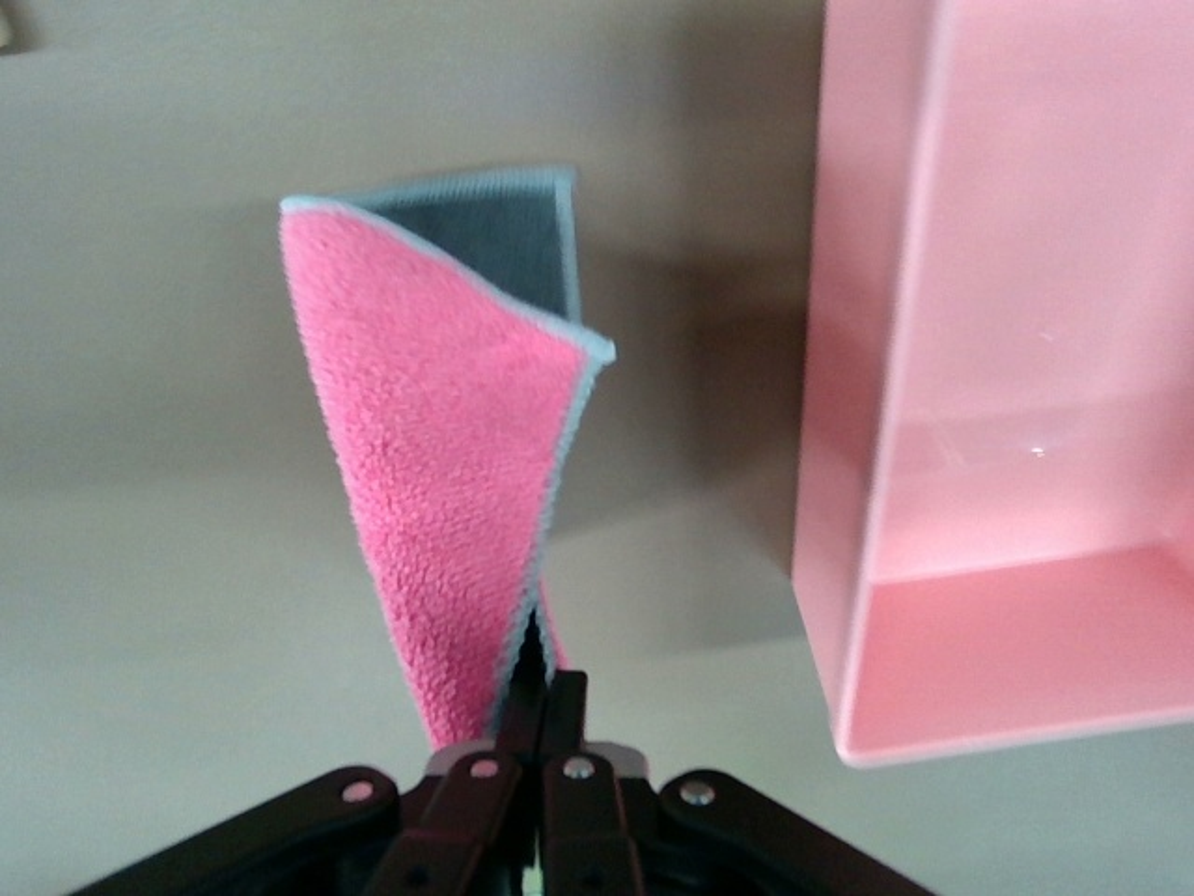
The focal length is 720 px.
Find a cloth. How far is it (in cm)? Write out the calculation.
Location: (458, 504)
Edges: (343, 478), (577, 422)
Span in pixels = √((577 - 343)² + (478 - 422)²) = 241 px
True span ≈ 6.3 cm
Depth = focal length × true span / span in pixels = 720 × 6.3 / 241 = 18.8 cm
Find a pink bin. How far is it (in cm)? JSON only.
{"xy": [991, 376], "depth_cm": 33.5}
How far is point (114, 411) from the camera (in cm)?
31.0
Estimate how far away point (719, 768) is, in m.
0.499
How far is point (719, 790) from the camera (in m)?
0.109
